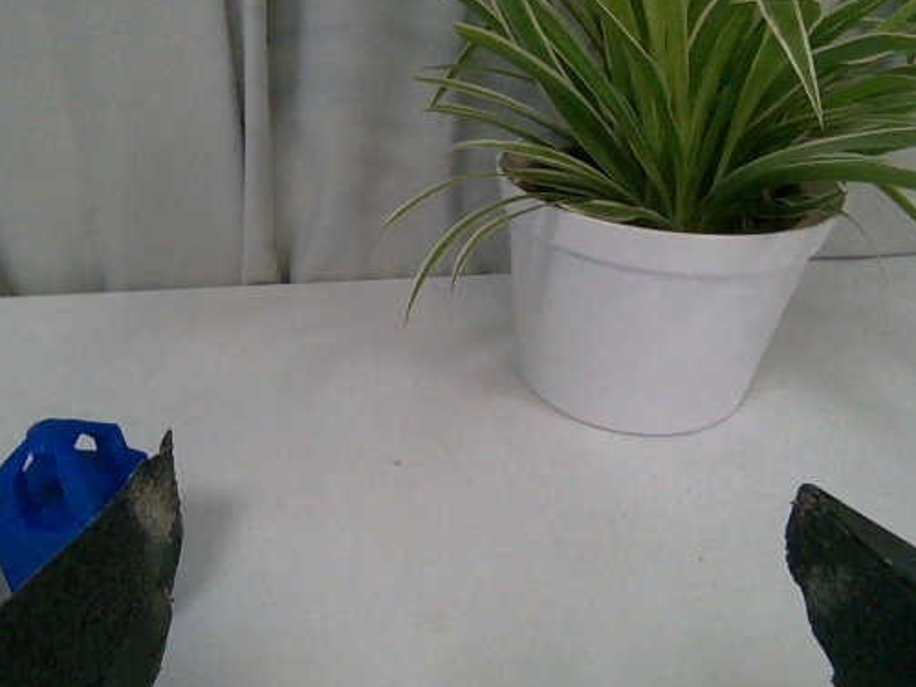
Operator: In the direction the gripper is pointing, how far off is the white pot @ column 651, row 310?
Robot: around 24.1 centimeters
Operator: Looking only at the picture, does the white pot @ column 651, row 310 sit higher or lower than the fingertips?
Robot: higher
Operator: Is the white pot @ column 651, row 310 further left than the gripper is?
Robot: no
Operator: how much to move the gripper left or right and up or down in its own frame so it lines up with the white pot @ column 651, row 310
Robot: 11.0 centimeters to the right, 9.8 centimeters down
